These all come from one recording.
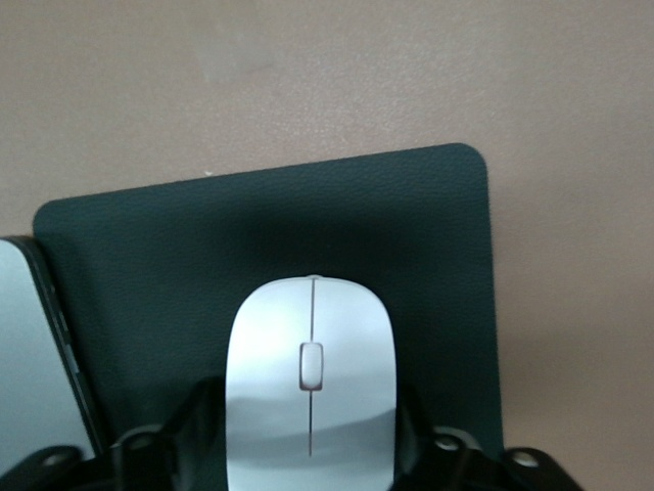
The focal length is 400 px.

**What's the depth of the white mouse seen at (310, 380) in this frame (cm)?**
12.7 cm.

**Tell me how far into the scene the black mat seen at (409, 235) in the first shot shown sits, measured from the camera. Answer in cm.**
Around 14.0 cm.

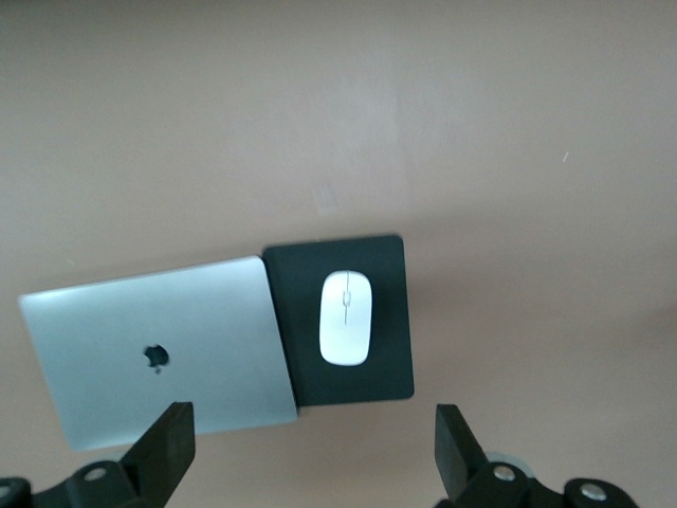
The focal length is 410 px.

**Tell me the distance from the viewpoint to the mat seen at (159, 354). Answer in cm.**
49.2 cm from the camera.

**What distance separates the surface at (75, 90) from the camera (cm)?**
About 44.4 cm from the camera.

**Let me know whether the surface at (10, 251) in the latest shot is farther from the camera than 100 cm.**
No.

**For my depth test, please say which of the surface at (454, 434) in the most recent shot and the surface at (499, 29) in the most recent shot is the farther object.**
That's the surface at (499, 29) in the most recent shot.

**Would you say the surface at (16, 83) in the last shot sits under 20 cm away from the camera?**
No.

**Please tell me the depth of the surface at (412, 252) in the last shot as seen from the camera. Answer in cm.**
The camera is 46.7 cm from the surface at (412, 252) in the last shot.

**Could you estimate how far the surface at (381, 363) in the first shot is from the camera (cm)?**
It's 12.9 cm away.

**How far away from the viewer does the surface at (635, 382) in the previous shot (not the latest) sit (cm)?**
15.2 cm or so.

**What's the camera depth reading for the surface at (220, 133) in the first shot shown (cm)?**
Roughly 13.4 cm.

